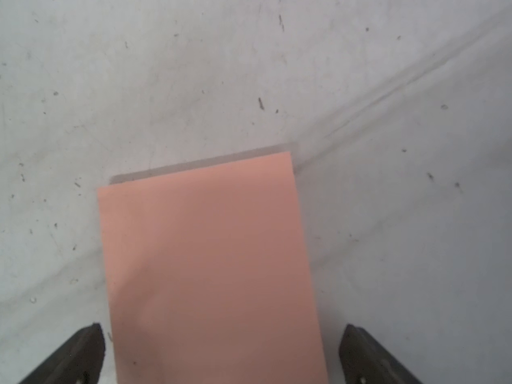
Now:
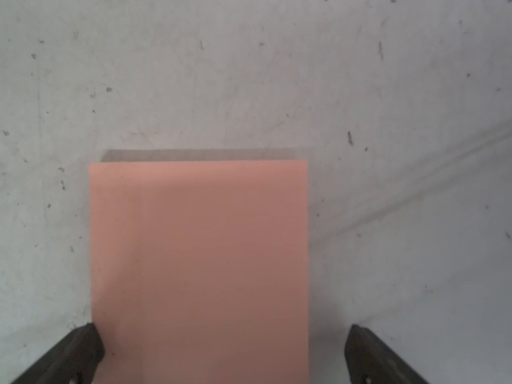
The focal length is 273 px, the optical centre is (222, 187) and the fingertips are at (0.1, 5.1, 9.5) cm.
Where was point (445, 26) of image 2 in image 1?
out of view
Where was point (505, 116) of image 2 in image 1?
[409, 61]
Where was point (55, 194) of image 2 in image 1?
[17, 185]
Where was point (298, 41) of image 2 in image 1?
[207, 27]
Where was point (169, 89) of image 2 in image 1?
[103, 85]
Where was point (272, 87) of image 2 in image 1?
[187, 69]
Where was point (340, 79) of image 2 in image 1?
[246, 53]
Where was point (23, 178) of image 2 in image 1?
out of view
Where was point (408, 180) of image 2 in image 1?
[320, 134]
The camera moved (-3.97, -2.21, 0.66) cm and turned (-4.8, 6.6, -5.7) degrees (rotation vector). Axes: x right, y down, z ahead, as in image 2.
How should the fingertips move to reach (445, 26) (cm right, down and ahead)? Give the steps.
Match in image 1: out of view, so can't triangulate
Estimated depth ≈ 9.9 cm
Right of the camera ≈ 8.1 cm
Down from the camera ≈ -5.4 cm
From the fingertips = (right, down, depth) − fingertips = (8.1, -5.4, 9.9) − (0.1, 5.1, 9.5) = (8.0, -10.5, 0.4) cm
Would the fingertips close on that exact spot? no
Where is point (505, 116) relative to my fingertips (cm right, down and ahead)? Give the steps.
Match in image 1: (409, 61)
Lens distortion: small
Without the rotation = (409, 61) rotated by (4.8, -6.6, 5.7) degrees = (384, 60)
Disparity in x = 384 − 505 = -121 px
Pixels from centre = 384 − 222 = 162 px
Depth = (focal length × move right − pixels from centre × move ahead) / disparity = (273 × (-3.97) − 162 × 0.66) / (-121) = (-1083.81 − 106.92) / (-121) = -1190.73 / (-121) = 9.8 cm
Right of the camera ≈ 10.3 cm
Down from the camera ≈ -2.4 cm
From the fingertips = (right, down, depth) − fingertips = (10.3, -2.4, 9.8) − (0.1, 5.1, 9.5) = (10.2, -7.5, 0.3) cm
Would the fingertips close on that exact spot? no
